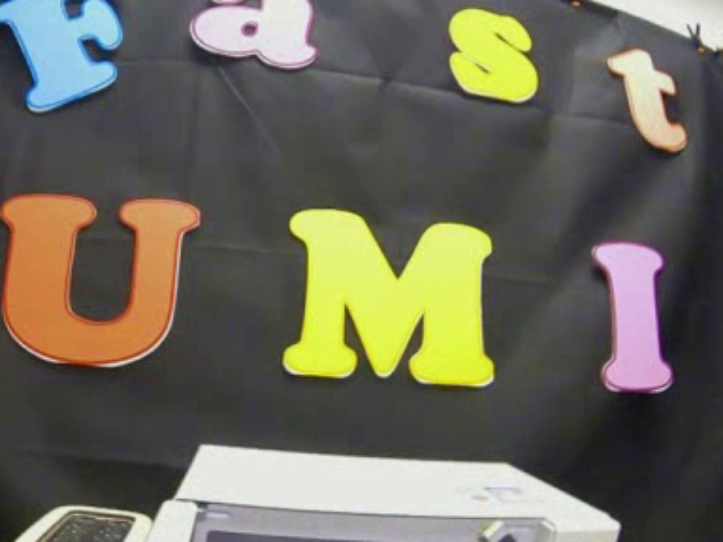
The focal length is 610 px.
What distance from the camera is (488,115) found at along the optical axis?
3.398ft

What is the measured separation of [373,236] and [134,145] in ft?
1.304

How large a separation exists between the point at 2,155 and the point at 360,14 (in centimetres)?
68.2

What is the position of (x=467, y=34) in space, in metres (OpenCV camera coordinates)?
(0.238, -0.512, 1.076)

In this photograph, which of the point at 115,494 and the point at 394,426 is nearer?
the point at 115,494

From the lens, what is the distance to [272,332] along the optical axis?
850 mm

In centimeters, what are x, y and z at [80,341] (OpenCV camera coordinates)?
(-39.0, 10.7, 76.5)

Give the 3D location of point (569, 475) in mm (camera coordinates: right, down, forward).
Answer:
(359, 344, 892)

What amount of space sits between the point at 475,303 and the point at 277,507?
58.3 centimetres

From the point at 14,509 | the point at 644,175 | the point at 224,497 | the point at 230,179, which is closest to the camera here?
the point at 224,497

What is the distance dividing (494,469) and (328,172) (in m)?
0.551

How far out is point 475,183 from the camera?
99.6 cm

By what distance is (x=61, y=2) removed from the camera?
2.906 feet

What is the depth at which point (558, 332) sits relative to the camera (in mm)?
939

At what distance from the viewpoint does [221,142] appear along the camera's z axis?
0.908 m

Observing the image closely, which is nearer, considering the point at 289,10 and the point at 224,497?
the point at 224,497

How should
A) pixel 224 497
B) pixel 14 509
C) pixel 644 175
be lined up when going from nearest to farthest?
pixel 224 497, pixel 14 509, pixel 644 175

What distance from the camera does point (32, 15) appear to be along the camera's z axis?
2.841 feet

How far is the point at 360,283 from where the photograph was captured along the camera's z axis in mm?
902

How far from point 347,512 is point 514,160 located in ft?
2.580

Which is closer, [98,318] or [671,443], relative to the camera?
[98,318]

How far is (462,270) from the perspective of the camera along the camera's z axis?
944 mm

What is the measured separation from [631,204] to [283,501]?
911 millimetres
